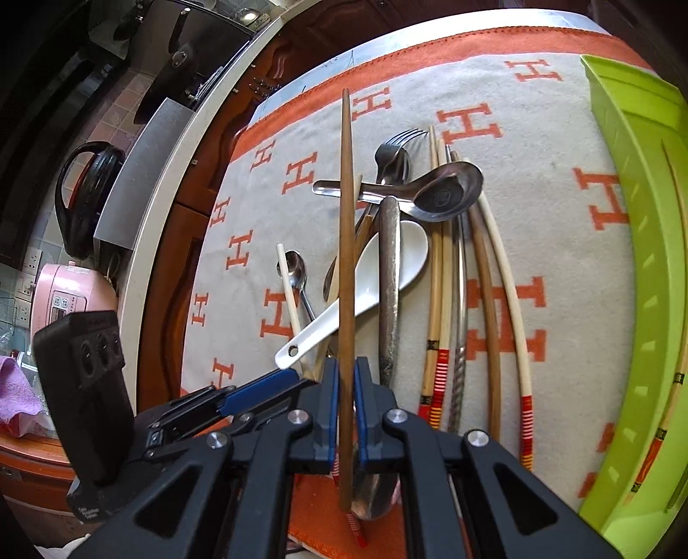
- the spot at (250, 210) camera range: 11.7 inches
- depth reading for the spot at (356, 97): 9.4 inches
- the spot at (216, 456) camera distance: 2.3 inches
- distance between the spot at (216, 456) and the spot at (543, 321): 6.0 inches
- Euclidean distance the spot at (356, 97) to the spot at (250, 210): 7.4 inches
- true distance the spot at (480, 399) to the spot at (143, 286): 18.5 inches
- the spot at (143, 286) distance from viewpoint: 13.5 inches
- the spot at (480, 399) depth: 4.7 inches
